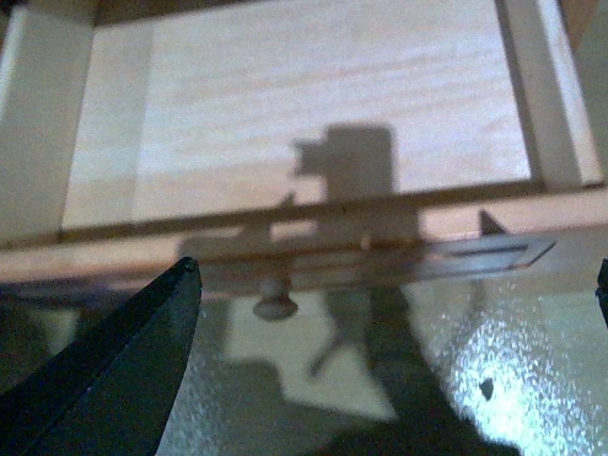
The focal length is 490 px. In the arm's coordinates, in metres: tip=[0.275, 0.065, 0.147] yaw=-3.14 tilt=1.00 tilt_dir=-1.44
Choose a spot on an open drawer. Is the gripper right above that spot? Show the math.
Open drawer: at (542, 111)
Spot straight below the gripper: (446, 384)
Gap right in the image ≈ 0.072 m
Gap up in the image ≈ 0.136 m
Image right, in the arm's axes = (cos(yaw), sin(yaw)) = (cos(-3.14), sin(-3.14)) = (-1.000, -0.002)
Image up, in the arm's axes = (-sin(yaw), cos(yaw)) = (0.002, -1.000)
Move = gap right × image right + gap up × image up = 0.072 × (-1.000, -0.002) + 0.136 × (0.002, -1.000) = (-0.072, -0.136) m
Target = tip + move = (0.275, 0.065) + (-0.072, -0.136) = (0.203, -0.071) m
Length of the move = √((-0.072)² + (-0.136)²) = 0.154 m
Lined up (within 0.02 m)? 0.154 ≥ 0.02, so no
